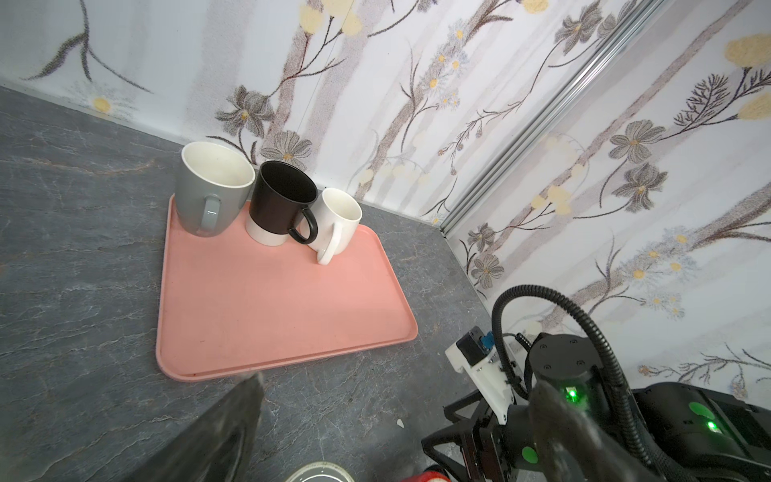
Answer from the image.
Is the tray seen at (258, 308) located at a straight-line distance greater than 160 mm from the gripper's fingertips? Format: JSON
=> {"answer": true}
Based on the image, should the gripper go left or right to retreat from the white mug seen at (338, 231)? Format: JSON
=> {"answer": "right"}
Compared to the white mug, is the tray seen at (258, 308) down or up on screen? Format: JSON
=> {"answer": "down"}
